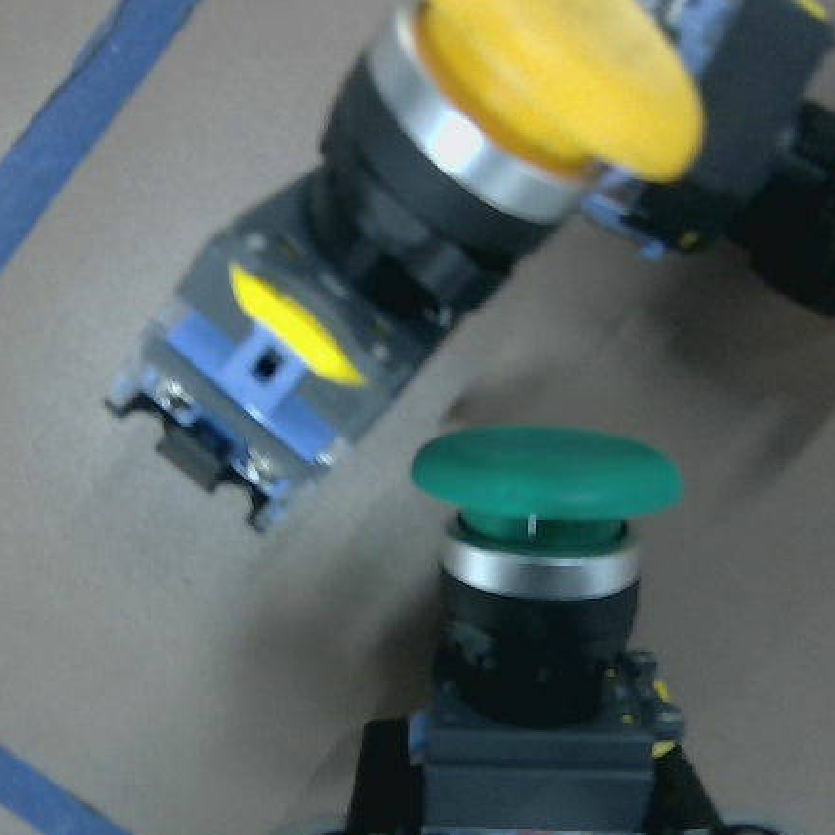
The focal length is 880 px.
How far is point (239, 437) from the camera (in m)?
0.116
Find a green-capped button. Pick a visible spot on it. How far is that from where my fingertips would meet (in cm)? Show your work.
Where the fingertips would meet: pixel (513, 771), depth ~ 16.0 cm
Green-capped button: pixel (548, 488), depth ~ 11.5 cm
Ahead = object depth - fingertip depth = 11.5 - 16.0 = -4.5 cm
Right of the fingertips ~ 0.1 cm
Down from the fingertips ~ -5.3 cm
Distance = sqrt(ahead**2 + right**2 + down**2) = sqrt((-4.5)**2 + 0.1**2 + (-5.3)**2) = 7.0 cm
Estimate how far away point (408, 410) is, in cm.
15.1
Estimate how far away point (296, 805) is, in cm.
16.4
